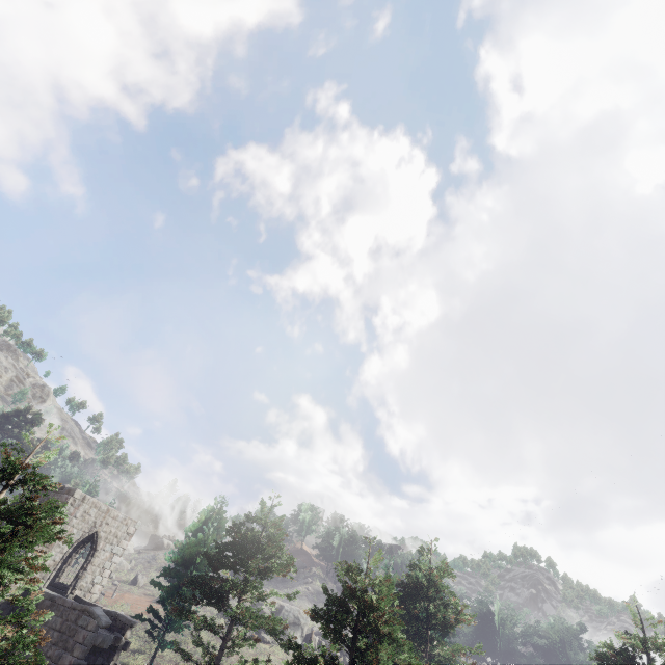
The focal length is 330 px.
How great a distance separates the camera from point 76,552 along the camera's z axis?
23328mm

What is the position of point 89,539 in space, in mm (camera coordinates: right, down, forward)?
(-17319, 14797, 23734)

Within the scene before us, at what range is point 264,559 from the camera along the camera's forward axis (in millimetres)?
19250

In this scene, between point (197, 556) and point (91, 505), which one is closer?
point (91, 505)

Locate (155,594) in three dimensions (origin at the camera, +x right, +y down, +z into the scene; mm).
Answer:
(-24193, 35828, 45406)

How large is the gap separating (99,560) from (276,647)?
88.9ft

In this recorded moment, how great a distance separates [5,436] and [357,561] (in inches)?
2696

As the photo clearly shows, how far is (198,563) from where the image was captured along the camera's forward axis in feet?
80.5

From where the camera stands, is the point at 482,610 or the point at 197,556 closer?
the point at 197,556

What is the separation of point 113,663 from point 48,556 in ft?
40.2

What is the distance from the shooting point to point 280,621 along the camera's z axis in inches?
728

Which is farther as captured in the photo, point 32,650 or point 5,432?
point 5,432

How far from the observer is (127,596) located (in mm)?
42438

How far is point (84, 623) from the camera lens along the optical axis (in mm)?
15484

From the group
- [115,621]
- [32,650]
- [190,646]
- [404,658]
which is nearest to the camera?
[32,650]

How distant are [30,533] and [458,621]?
20661mm

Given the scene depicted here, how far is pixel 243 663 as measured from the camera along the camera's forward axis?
16.0 m

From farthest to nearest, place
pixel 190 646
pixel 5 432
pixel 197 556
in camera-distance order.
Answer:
1. pixel 5 432
2. pixel 190 646
3. pixel 197 556

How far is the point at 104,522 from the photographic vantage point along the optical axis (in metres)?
21.5

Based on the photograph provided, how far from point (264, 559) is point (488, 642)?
5365cm

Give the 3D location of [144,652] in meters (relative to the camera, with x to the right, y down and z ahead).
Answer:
(-14.78, 25.18, 26.20)

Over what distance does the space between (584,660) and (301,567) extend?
54.0m

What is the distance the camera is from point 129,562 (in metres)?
65.4
